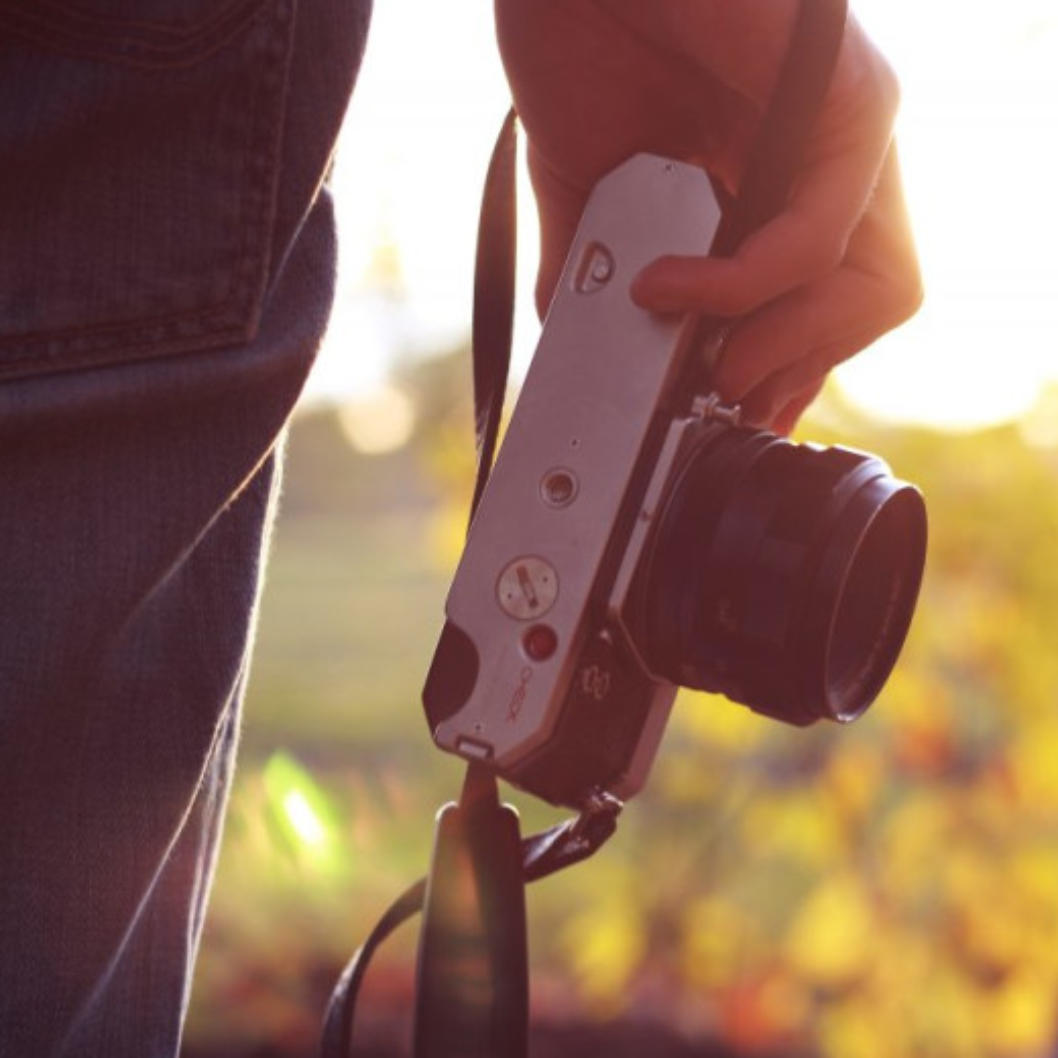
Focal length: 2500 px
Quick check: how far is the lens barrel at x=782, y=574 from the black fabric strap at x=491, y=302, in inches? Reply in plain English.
The black fabric strap at x=491, y=302 lies at a distance from the lens barrel at x=782, y=574 of about 3.8 inches.

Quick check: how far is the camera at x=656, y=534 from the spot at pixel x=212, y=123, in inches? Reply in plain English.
The spot at pixel x=212, y=123 lies at a distance from the camera at x=656, y=534 of about 5.5 inches.

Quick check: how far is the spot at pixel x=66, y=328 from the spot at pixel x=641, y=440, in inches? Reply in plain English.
The spot at pixel x=641, y=440 lies at a distance from the spot at pixel x=66, y=328 of about 5.5 inches.

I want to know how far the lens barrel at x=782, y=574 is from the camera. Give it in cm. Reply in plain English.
The range from the camera to the lens barrel at x=782, y=574 is 53.9 centimeters.

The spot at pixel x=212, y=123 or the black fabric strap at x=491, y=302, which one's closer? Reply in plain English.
Depth-wise, of the black fabric strap at x=491, y=302 and the spot at pixel x=212, y=123, the nearer is the spot at pixel x=212, y=123.

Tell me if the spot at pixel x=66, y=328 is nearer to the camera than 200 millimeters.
No

